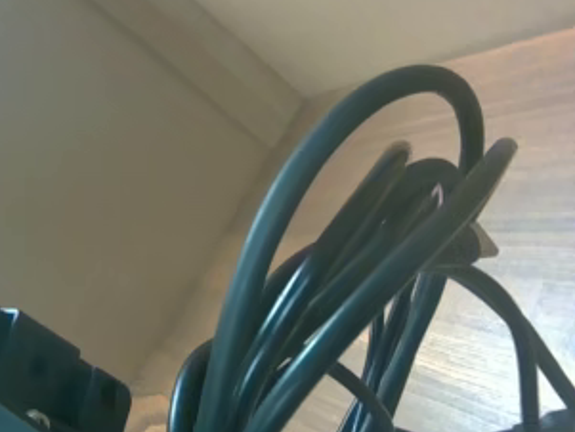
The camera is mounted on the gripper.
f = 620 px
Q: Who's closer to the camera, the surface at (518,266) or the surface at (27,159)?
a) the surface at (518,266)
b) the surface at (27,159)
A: a
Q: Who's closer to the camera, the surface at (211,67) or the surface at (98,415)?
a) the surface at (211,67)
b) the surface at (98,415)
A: b
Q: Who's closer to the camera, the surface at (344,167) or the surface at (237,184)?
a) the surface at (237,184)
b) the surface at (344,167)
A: b
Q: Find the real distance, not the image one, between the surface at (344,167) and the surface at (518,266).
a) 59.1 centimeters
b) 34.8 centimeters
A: b
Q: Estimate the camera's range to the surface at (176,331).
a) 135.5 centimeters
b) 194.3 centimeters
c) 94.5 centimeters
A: c
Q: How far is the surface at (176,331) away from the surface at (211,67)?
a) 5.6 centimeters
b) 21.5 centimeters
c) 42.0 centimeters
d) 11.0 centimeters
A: c
